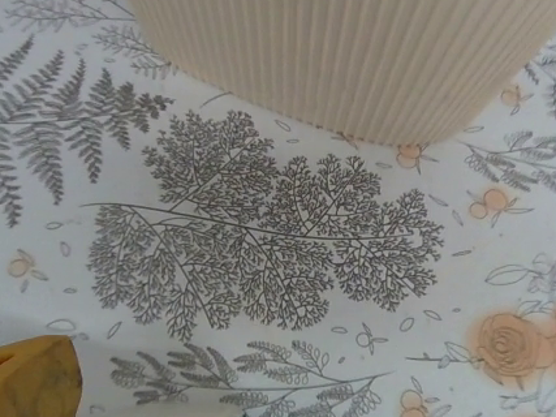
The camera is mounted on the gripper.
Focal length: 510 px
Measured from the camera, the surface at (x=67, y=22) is 0.269 m away.
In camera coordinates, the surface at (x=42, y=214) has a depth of 0.235 m.
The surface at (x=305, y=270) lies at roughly 0.229 m from the camera.
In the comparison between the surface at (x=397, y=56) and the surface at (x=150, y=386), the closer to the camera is the surface at (x=397, y=56).
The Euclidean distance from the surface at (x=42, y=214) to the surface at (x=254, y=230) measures 0.094 m.
